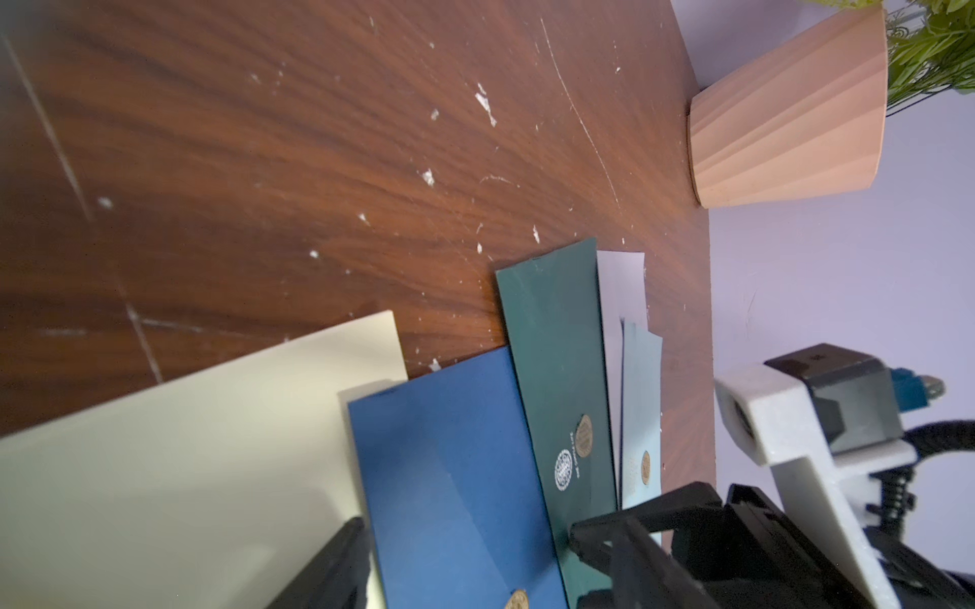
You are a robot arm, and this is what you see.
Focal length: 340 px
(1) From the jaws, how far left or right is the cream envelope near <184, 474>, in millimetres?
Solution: 64mm to the left.
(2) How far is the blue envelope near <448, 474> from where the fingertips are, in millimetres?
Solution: Roughly 34mm.
